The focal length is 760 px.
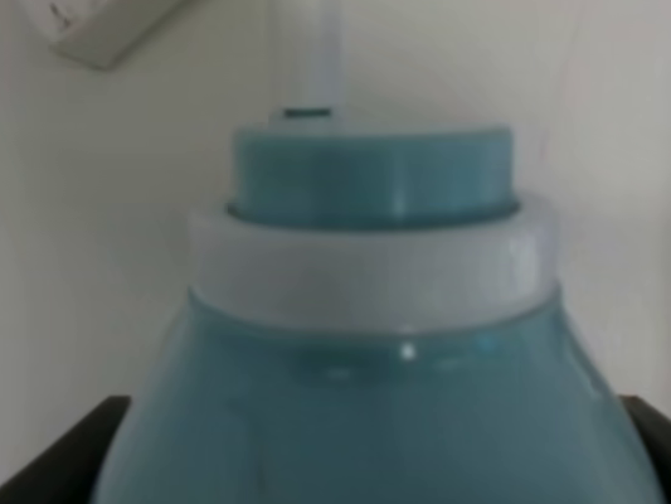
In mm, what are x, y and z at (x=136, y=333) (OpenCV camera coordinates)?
(-55, 22, 213)

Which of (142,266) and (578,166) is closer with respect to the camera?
(578,166)

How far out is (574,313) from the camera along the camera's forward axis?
19.2 centimetres

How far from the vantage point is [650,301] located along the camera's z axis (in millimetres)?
187

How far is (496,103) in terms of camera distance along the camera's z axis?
0.625 feet

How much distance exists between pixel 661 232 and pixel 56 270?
0.525 ft

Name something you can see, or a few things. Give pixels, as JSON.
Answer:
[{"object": "sharpener", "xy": [374, 378]}]

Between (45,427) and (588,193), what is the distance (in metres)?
0.162

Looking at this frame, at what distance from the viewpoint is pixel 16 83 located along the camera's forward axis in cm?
21.2

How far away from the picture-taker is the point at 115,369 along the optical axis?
21.6 cm

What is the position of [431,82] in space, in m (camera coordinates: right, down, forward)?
(0.024, -0.043, 0.193)

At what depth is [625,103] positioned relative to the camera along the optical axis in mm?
184

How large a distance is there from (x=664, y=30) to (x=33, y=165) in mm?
166

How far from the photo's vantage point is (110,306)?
21.5cm

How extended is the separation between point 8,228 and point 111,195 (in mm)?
31

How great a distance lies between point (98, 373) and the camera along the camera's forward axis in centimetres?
21.7

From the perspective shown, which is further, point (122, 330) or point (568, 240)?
point (122, 330)
